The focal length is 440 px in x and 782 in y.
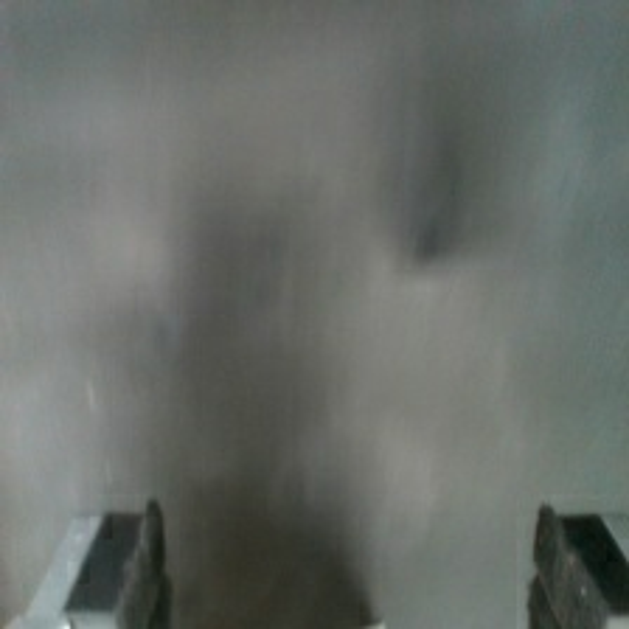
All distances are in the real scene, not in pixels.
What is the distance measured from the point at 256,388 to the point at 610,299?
9.1cm

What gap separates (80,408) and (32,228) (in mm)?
25

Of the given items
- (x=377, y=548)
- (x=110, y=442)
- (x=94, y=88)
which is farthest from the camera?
(x=377, y=548)

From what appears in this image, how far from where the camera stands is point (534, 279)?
10.9 centimetres

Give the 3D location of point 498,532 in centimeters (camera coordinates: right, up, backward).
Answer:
(5.4, -3.7, -13.3)

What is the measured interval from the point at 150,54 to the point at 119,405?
0.149 ft

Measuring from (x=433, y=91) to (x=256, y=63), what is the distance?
0.118 feet

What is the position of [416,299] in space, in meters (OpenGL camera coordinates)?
(0.023, 0.001, -0.105)

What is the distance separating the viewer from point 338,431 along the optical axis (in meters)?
0.11

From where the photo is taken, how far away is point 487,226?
102mm

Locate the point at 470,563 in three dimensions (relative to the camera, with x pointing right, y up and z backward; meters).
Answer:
(0.046, -0.043, -0.135)

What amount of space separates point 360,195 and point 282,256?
0.061 ft

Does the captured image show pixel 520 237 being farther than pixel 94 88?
Yes

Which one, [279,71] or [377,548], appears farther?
[377,548]

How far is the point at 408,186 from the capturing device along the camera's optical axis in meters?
0.10

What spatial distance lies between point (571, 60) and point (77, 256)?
10.4 centimetres

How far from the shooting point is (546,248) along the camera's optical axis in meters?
0.11

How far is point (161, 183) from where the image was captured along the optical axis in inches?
3.45

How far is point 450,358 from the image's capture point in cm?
11.2

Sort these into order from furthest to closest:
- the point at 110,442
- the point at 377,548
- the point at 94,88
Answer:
the point at 377,548 > the point at 110,442 > the point at 94,88

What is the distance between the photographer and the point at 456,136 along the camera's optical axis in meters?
0.10

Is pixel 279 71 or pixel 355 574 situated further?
pixel 355 574

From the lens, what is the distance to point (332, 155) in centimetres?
9.2
